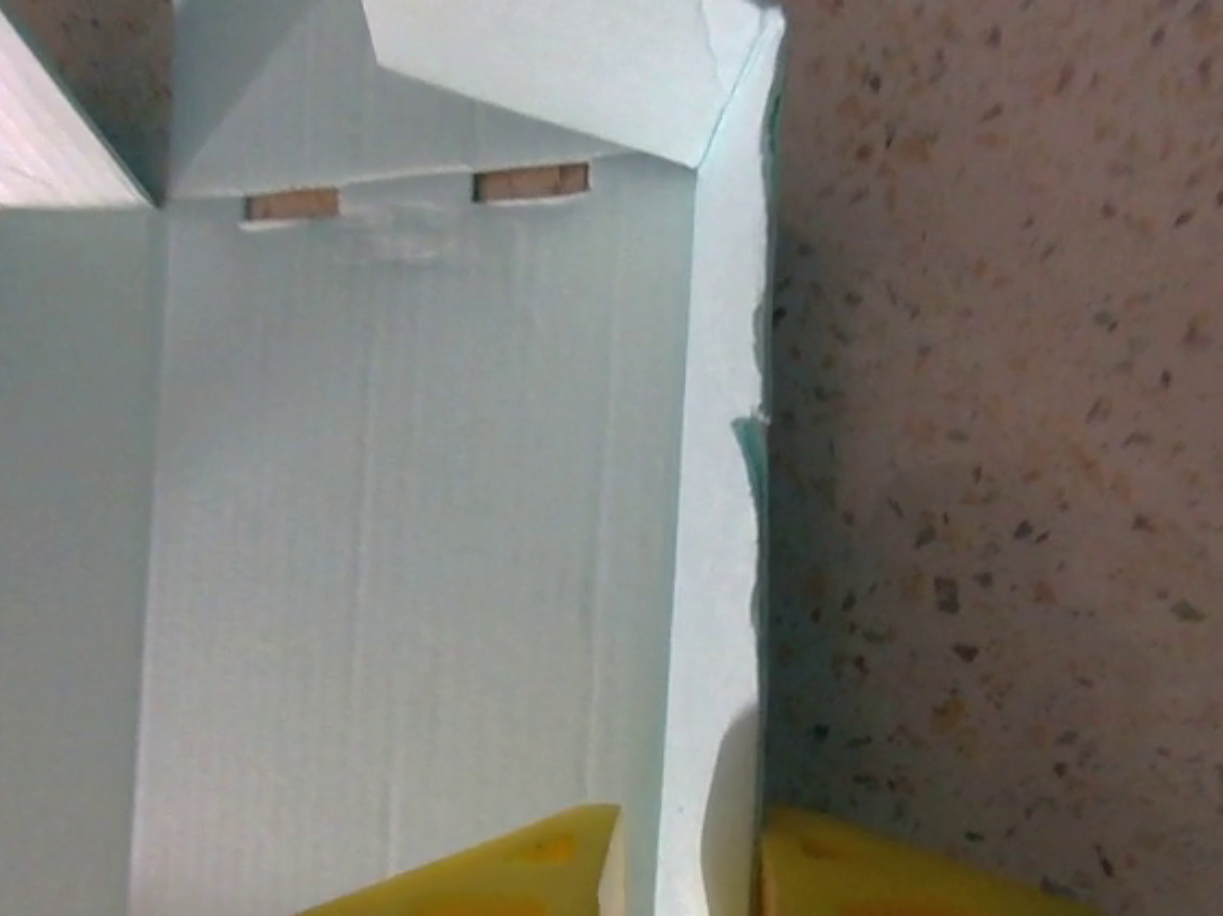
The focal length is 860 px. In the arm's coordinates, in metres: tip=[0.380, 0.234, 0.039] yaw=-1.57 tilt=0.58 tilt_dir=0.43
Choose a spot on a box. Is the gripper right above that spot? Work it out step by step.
Box: at (366, 436)
Where the gripper would land: (718, 807)
Offset right in the picture: about -0.061 m
Offset up in the picture: about 0.053 m
Picture right, in the arm's axes = (cos(yaw), sin(yaw)) = (cos(-1.57), sin(-1.57)) = (0.001, -1.000)
Picture up, in the arm's axes = (-sin(yaw), cos(yaw)) = (1.000, 0.001)
Move = offset right * picture right + offset up * picture up = -0.061 * (0.001, -1.000) + 0.053 * (1.000, 0.001) = (0.053, 0.061) m
Target = tip + move = (0.380, 0.234) + (0.053, 0.061) = (0.433, 0.295) m
Distance to move = sqrt(0.053^2 + 0.061^2) = 0.081 m
Lined up (within 0.02 m)? 0.081 >= 0.02, so no
